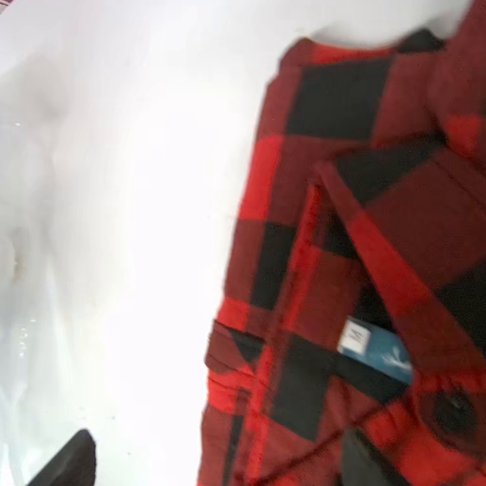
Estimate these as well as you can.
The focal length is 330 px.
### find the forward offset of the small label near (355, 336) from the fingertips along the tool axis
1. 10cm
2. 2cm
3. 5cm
3

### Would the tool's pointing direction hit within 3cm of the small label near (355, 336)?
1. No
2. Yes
1

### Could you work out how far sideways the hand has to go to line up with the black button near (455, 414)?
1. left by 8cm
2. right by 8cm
2

